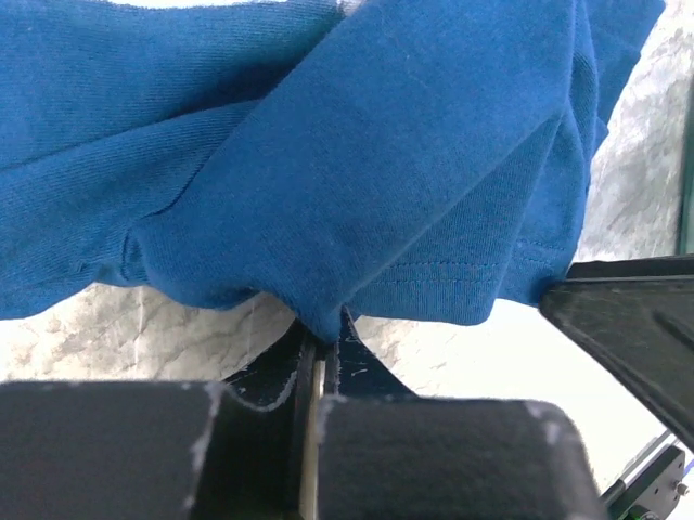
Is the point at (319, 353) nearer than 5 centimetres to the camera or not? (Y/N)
N

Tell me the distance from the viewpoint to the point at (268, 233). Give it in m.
Along the camera's viewing axis, the point at (268, 233) is 0.099 metres out.

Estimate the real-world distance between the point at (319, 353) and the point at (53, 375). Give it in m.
Taking depth into account, the point at (319, 353) and the point at (53, 375) are 0.076 metres apart.

